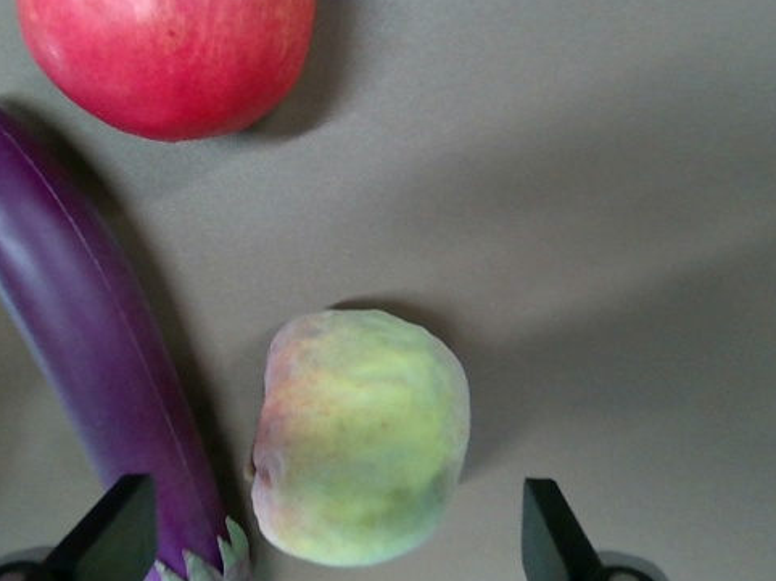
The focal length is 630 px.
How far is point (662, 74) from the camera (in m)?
0.193
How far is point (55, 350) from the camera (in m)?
0.200
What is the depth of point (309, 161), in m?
0.214
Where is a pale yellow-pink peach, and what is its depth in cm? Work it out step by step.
Pixel: (356, 436)
Opposite edges: (339, 566), (382, 313)
Size in pixels = sqrt((382 - 339)^2 + (566 - 313)^2) = 257 px
Physical size: about 7.4 cm
Depth = focal length * physical size / size in pixels = 630 * 7.4 / 257 = 18.1 cm
